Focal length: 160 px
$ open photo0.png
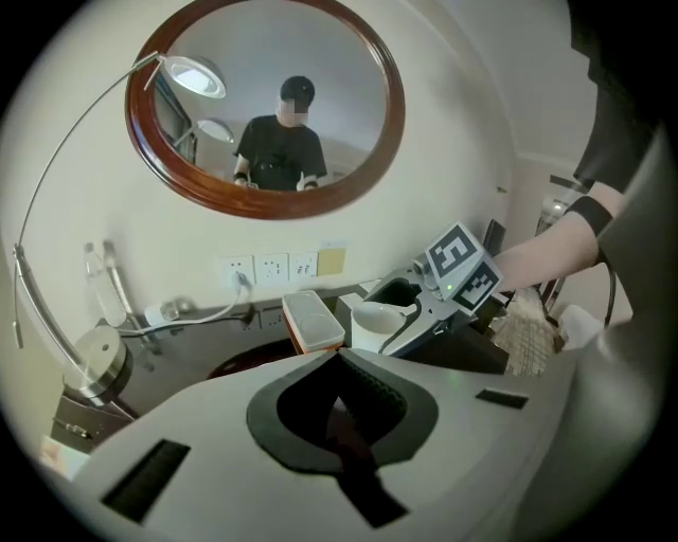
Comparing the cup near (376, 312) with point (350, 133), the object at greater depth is point (350, 133).
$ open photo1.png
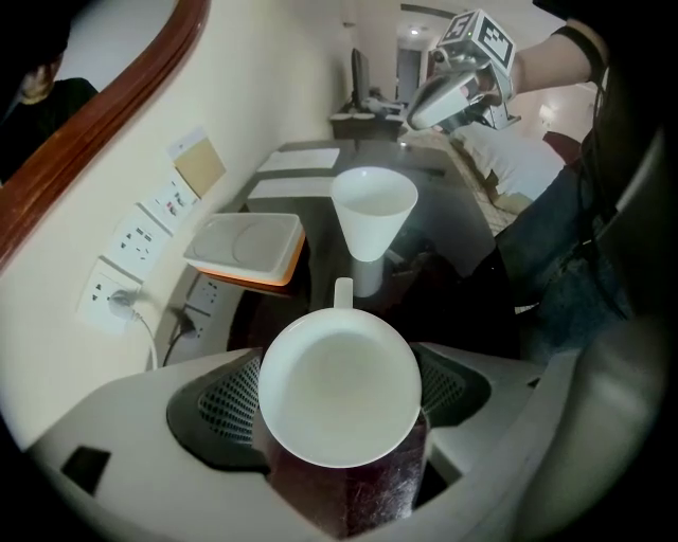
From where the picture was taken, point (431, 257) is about 0.21 m away.
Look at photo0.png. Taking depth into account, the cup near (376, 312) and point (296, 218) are 0.30 m apart.
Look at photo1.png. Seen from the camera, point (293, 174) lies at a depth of 0.34 m.
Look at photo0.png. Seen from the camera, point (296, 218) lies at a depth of 0.40 m.
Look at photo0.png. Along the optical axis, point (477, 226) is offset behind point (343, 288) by 0.63 m.
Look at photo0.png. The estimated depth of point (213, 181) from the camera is 0.27 m.
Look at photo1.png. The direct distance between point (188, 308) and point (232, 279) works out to 0.10 m.
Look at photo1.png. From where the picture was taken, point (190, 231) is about 0.25 m away.
